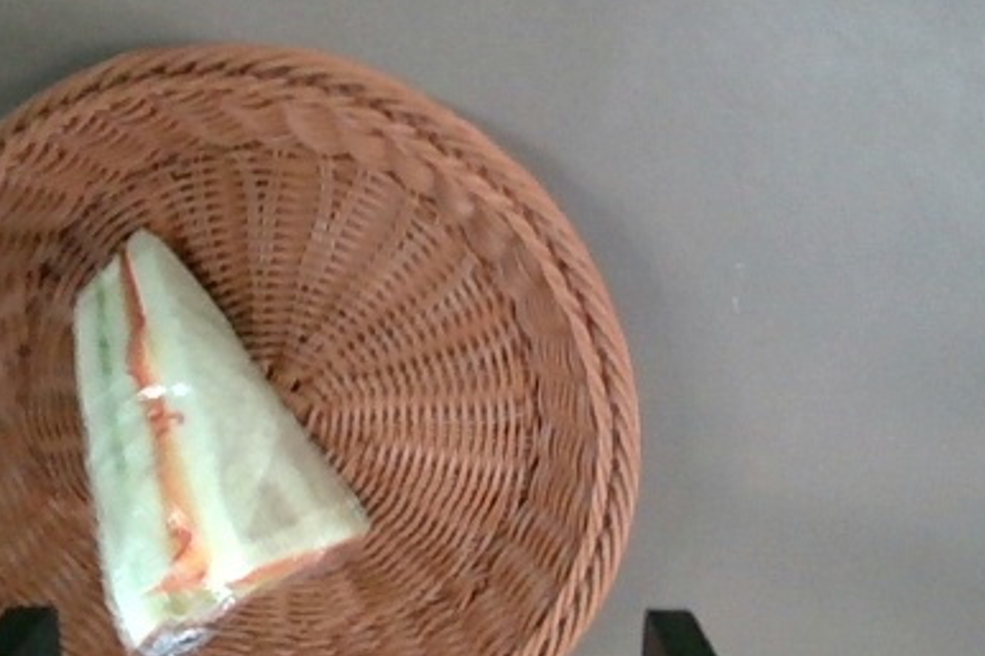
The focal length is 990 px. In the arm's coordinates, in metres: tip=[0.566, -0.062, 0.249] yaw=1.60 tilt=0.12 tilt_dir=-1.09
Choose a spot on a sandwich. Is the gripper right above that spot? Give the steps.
Sandwich: at (195, 447)
Going straight down, the gripper lands at: (463, 306)
Gap right in the image: about -0.085 m
Gap up in the image: about -0.033 m
Image right, in the arm's axes = (cos(yaw), sin(yaw)) = (cos(1.60), sin(1.60)) = (-0.029, 1.000)
Image up, in the arm's axes = (-sin(yaw), cos(yaw)) = (-1.000, -0.029)
Move = gap right * image right + gap up * image up = -0.085 * (-0.029, 1.000) + (-0.033) * (-1.000, -0.029) = (0.035, -0.084) m
Target = tip + move = (0.566, -0.062) + (0.035, -0.084) = (0.601, -0.146) m
Distance to move = sqrt(0.035^2 + (-0.084)^2) = 0.091 m
Lined up (within 0.02 m)? 0.091 >= 0.02, so no
